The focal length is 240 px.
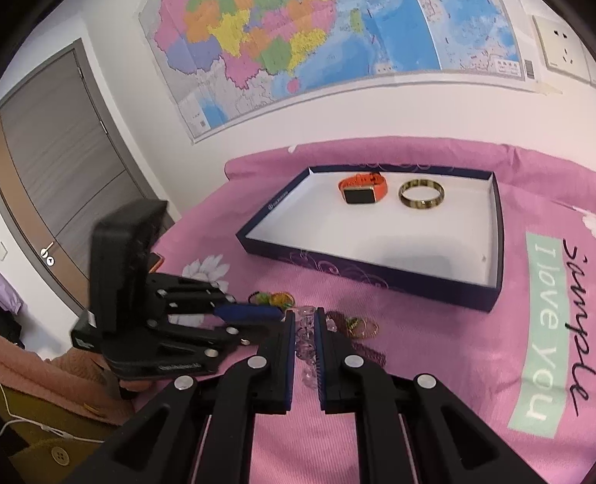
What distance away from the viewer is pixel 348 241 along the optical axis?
25.9cm

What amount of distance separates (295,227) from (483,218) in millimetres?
239

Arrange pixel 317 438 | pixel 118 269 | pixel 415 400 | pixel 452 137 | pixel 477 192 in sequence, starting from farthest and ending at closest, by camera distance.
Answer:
pixel 452 137
pixel 477 192
pixel 317 438
pixel 118 269
pixel 415 400

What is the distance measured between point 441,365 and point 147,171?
160.6 cm

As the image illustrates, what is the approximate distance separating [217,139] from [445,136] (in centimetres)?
62.6

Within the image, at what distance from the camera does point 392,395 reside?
0.183 feet

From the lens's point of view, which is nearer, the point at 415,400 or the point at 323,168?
the point at 415,400

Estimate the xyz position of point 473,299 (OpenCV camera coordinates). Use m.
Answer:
(0.132, 0.041, 0.136)

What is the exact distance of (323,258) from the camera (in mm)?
217

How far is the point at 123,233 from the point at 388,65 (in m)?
0.396

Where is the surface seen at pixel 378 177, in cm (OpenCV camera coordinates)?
(11.5, -9.5, 31.8)

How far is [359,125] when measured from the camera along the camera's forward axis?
384mm

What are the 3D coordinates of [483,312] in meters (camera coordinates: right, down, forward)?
(0.146, 0.053, 0.136)

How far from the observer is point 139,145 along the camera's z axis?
1.093 m

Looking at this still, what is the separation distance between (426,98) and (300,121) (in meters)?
0.261

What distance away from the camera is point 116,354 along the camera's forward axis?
0.097 meters

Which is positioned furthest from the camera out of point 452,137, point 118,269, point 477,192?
point 452,137

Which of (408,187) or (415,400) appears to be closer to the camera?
(415,400)

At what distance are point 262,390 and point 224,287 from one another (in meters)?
0.231

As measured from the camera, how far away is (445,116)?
27.4 cm

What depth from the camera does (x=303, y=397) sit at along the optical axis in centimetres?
14.7

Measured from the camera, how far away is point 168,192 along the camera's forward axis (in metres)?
1.293

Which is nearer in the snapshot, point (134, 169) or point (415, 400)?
point (415, 400)
